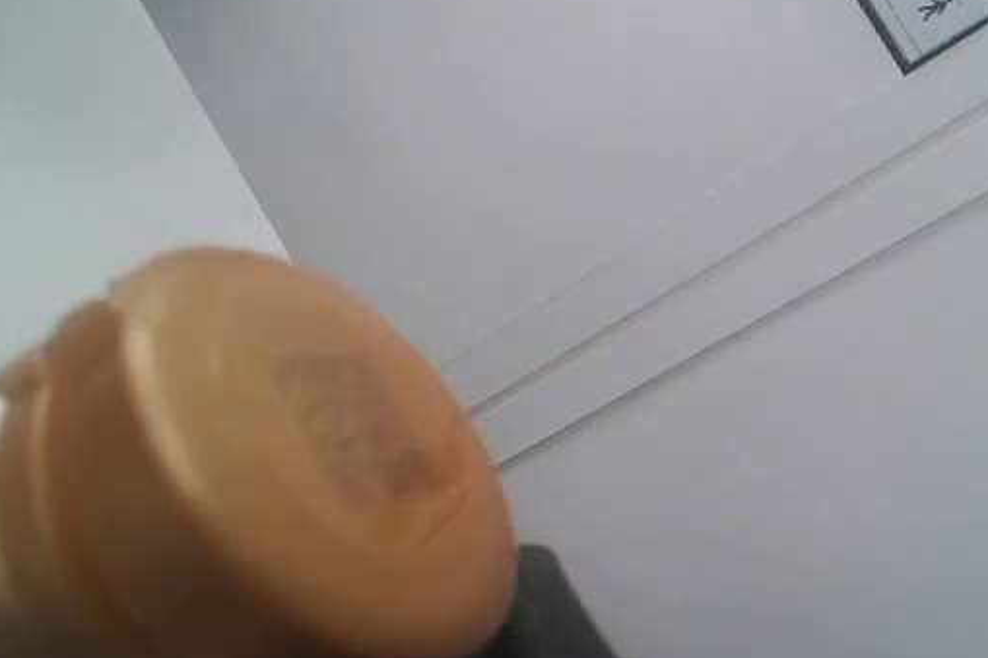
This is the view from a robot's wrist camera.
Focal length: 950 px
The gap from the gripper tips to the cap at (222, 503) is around 0.059 m.
